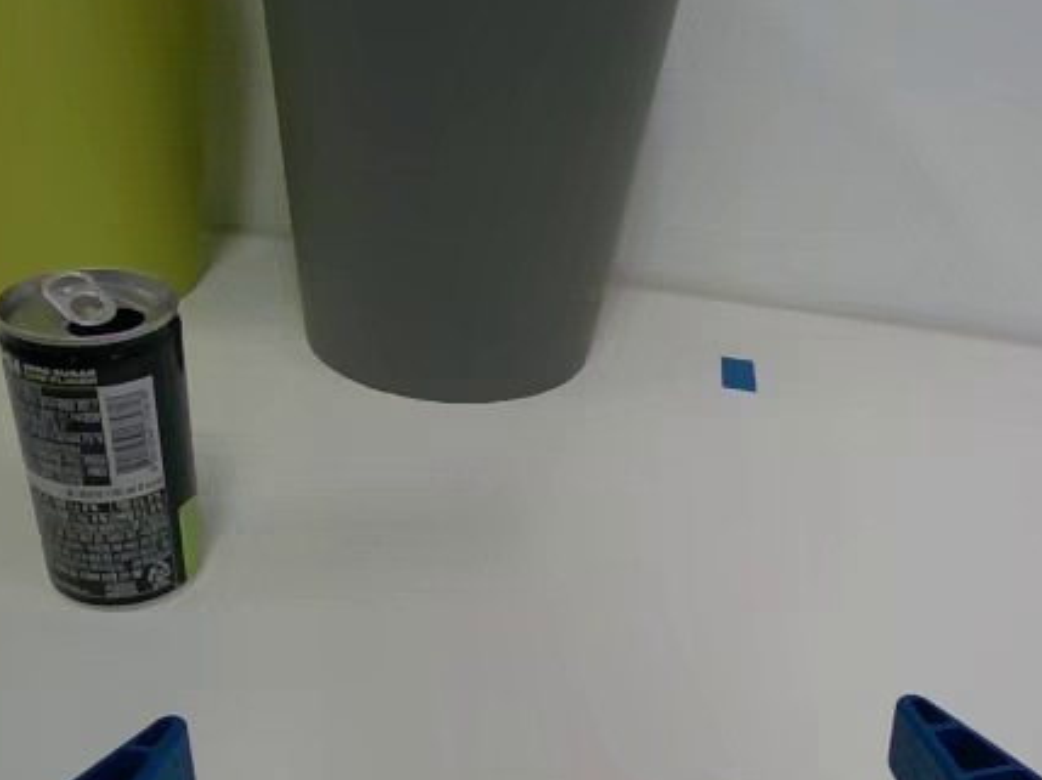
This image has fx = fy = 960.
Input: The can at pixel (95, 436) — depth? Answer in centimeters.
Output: 28 cm
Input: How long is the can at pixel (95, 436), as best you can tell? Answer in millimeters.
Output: 110 mm
